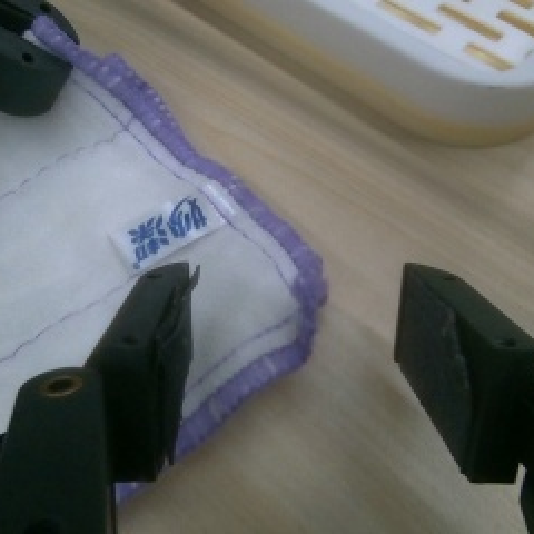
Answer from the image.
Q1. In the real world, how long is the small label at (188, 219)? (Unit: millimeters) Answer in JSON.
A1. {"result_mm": 25}

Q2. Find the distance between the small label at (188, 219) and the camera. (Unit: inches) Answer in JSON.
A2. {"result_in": 5}

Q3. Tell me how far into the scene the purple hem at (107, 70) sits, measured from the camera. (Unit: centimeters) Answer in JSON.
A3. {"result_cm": 14}

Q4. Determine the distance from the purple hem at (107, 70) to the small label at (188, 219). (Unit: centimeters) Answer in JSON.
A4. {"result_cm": 5}

